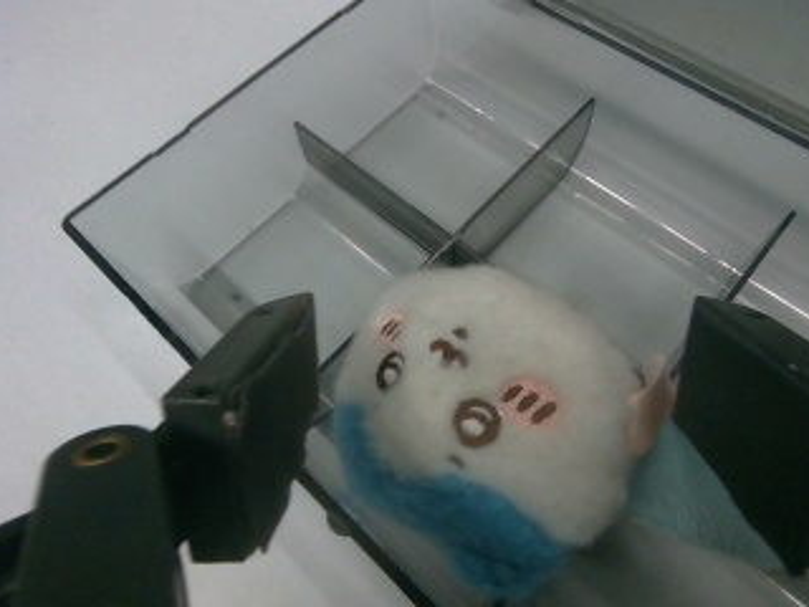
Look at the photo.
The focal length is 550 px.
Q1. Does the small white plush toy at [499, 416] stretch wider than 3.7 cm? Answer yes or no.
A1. yes

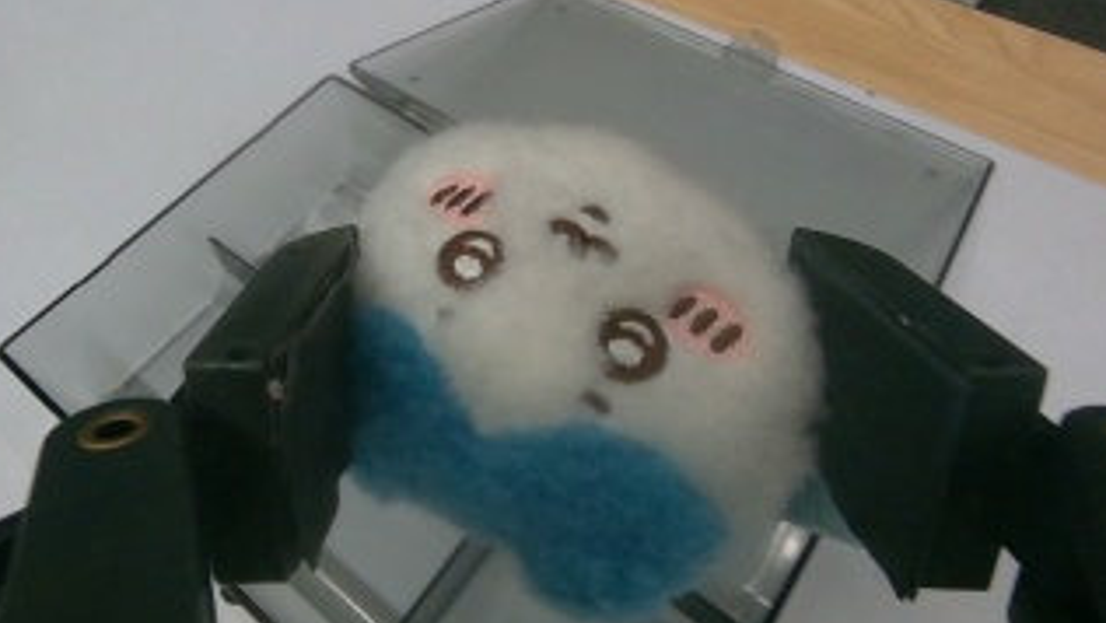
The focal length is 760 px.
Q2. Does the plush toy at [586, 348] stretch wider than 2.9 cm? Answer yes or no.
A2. yes

